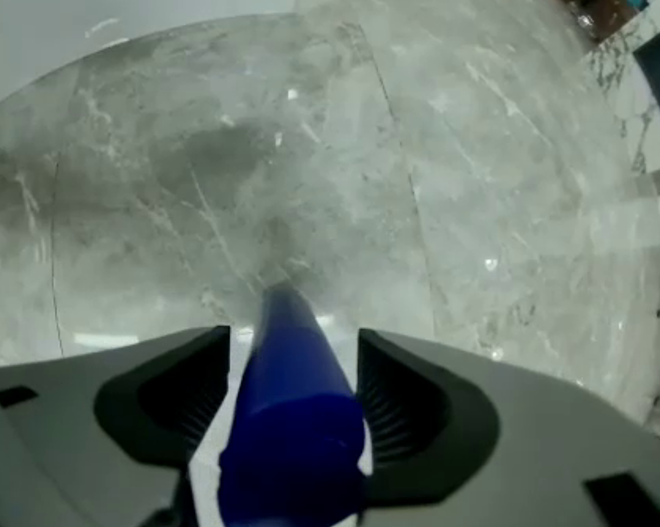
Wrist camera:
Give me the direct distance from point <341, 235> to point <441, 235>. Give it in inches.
4.5 inches
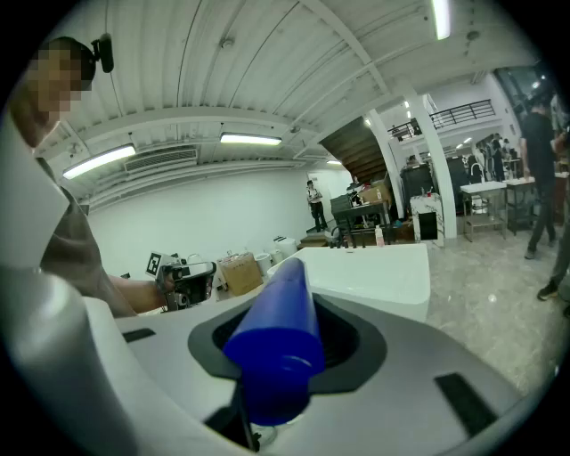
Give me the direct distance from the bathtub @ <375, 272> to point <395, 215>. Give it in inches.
82.5 inches
